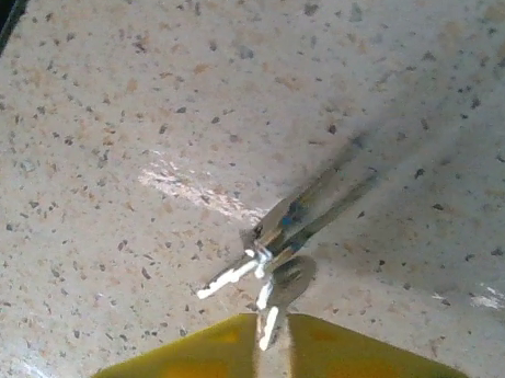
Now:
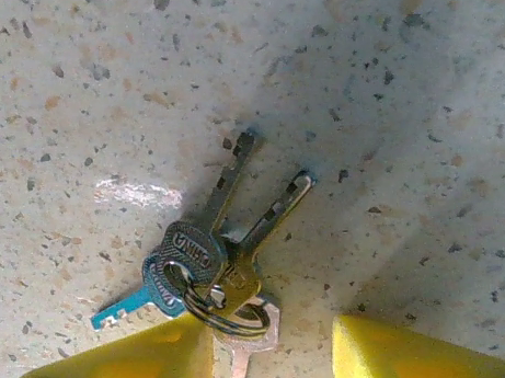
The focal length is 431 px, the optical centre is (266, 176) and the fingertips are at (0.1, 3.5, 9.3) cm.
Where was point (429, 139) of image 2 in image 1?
[497, 159]
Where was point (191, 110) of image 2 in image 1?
[310, 97]
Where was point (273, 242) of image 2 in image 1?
[347, 216]
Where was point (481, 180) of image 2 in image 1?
out of view
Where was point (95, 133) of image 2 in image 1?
[228, 99]
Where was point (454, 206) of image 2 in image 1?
out of view
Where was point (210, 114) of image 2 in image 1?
[325, 103]
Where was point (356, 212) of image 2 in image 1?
[423, 205]
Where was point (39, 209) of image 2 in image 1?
[163, 150]
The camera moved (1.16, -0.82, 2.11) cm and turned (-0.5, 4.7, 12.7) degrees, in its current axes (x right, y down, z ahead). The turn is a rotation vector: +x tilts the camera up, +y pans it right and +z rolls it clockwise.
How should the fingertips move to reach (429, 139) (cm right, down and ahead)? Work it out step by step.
In image 1: (497, 159)
Lens distortion: small
With the camera's turn undone = (497, 159) rotated by (0.5, -4.7, -12.7) degrees = (444, 111)
Parallax in y = 111 − 139 = -28 px
Pixels from centre = 111 − 176 = -65 px
Depth = (focal length × move down − pixels from centre × move ahead) / parallax = (431 × (-0.82) − (-65) × 2.11) / (-28) = (-353.42 − (-137.15)) / (-28) = -216.27 / (-28) = 7.7 cm
Right of the camera = (x − centre x) × depth / focal length = (429 − 266) × 7.7 / 431 = 2.9 cm
Down from the camera = (y − centre y) × depth / focal length = (139 − 176) × 7.7 / 431 = -0.7 cm
Offset = (right, down, depth) − fingertips = (2.9, -0.7, 7.7) − (0.1, 3.5, 9.3) = (2.8, -4.2, -1.6) cm
Is that point where the fingertips would close? no
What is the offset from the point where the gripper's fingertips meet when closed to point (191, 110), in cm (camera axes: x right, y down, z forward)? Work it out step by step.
In image 1: (310, 97)
Lens distortion: small
With the camera's turn undone = (310, 97) rotated by (0.5, -4.7, -12.7) degrees = (256, 90)
Parallax in x = 256 − 191 = 65 px
Pixels from centre = 256 − 266 = -10 px
Depth = (focal length × move right − pixels from centre × move ahead) / parallax = (431 × 1.16 − (-10) × 2.11) / 65 = (499.96 − (-21.1)) / 65 = 521.06 / 65 = 8.0 cm
Right of the camera = (x − centre x) × depth / focal length = (191 − 266) × 8.0 / 431 = -1.4 cm
Down from the camera = (y − centre y) × depth / focal length = (110 − 176) × 8.0 / 431 = -1.2 cm
Offset = (right, down, depth) − fingertips = (-1.4, -1.2, 8.0) − (0.1, 3.5, 9.3) = (-1.5, -4.7, -1.3) cm
Is that point where the fingertips would close? no
